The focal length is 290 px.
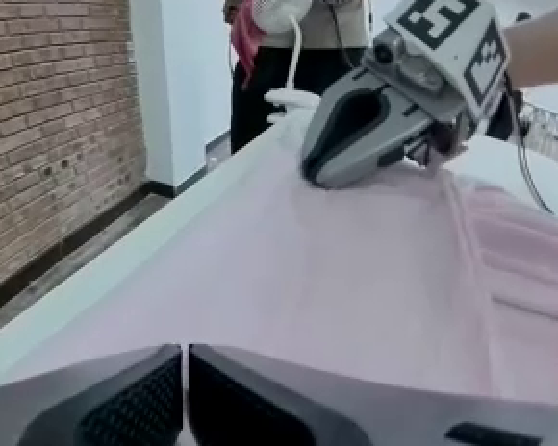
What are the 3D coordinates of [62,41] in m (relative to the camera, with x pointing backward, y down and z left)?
(-0.807, -0.743, 0.809)

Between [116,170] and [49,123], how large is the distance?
1.641ft

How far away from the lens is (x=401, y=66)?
22.3 cm

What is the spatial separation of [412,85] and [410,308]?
0.168 meters

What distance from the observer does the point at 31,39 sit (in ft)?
2.201

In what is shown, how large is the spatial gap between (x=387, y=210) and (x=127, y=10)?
1.589 metres

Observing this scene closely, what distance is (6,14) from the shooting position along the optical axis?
0.541 metres

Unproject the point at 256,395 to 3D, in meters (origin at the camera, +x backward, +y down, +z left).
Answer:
(-0.074, 0.047, 0.004)

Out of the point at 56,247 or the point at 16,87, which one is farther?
the point at 56,247

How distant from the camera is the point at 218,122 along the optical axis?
2114 millimetres

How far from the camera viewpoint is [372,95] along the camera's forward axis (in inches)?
9.77

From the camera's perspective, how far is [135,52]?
4.072 ft

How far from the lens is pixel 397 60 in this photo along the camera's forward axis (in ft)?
0.729

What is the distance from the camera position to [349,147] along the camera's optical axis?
9.46 inches

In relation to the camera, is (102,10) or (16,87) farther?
(102,10)

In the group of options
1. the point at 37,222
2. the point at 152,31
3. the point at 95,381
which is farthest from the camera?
the point at 152,31

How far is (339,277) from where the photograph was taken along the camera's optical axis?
0.573ft

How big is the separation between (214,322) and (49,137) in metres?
1.203

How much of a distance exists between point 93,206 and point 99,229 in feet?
0.435

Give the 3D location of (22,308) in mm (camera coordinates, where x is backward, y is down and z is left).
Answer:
(-824, 368, 973)

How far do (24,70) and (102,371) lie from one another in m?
1.187

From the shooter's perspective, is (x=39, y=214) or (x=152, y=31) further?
(x=152, y=31)

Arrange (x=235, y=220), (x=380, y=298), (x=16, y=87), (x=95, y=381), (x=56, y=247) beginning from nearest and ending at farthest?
1. (x=95, y=381)
2. (x=380, y=298)
3. (x=235, y=220)
4. (x=16, y=87)
5. (x=56, y=247)
